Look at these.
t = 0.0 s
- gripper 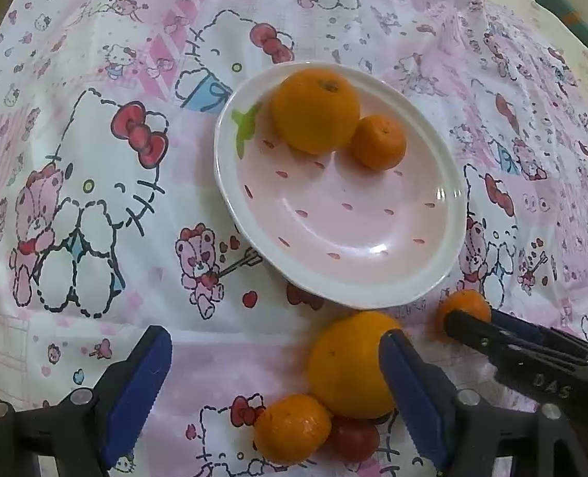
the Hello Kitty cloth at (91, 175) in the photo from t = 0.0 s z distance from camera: 152 mm
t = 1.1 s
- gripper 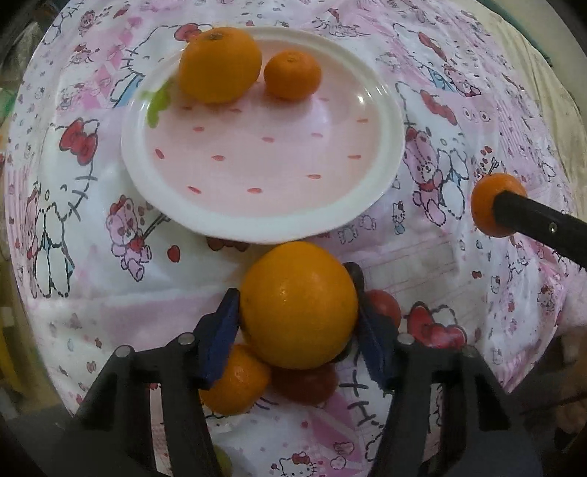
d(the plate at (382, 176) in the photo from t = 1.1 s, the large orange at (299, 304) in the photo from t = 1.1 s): 93 mm
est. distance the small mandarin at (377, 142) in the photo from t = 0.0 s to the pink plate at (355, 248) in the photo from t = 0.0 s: 80 mm
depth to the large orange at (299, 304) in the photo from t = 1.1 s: 91 mm
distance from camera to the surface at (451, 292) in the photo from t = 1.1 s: 146 mm
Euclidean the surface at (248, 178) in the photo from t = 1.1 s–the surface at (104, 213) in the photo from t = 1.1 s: 102 mm
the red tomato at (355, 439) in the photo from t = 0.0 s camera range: 159 mm
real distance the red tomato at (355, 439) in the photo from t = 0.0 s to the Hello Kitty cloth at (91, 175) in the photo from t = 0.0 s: 217 mm
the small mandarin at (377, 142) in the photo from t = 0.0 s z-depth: 223 mm
